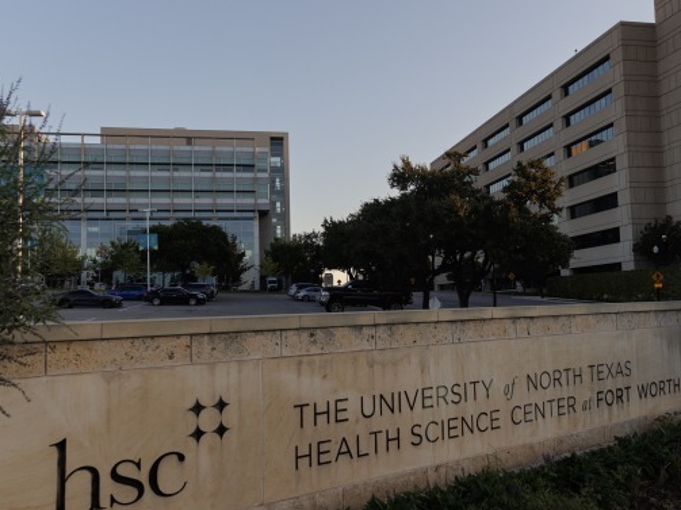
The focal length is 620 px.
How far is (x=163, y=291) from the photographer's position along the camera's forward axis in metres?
50.4

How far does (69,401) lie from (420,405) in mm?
3546

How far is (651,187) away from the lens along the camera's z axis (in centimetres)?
6050

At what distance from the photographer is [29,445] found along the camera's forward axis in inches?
187

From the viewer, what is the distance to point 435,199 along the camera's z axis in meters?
34.0

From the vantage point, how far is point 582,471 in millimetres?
6479

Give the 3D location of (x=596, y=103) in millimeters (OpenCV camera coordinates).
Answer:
(28420, -16825, 66472)

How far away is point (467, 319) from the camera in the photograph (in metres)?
7.33

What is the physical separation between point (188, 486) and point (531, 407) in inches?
175

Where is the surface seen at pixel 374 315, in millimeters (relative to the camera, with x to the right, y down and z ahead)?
(367, 647, 6562)

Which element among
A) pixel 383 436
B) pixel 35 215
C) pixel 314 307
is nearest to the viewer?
pixel 35 215

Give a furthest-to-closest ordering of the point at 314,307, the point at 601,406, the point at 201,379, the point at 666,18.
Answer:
the point at 666,18 → the point at 314,307 → the point at 601,406 → the point at 201,379

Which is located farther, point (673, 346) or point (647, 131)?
point (647, 131)

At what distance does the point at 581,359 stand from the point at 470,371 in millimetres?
2117

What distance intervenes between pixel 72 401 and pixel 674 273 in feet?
37.0

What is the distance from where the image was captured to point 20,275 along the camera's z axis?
370 centimetres

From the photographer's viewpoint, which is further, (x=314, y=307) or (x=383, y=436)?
(x=314, y=307)

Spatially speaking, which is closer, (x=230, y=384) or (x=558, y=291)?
(x=230, y=384)

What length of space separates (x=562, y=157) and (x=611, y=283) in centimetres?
2379

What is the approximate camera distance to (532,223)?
107 feet

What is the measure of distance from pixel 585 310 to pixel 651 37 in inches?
2560

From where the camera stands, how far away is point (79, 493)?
4.90 meters

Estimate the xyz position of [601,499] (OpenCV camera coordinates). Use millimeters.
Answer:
(2637, 2474, 6079)
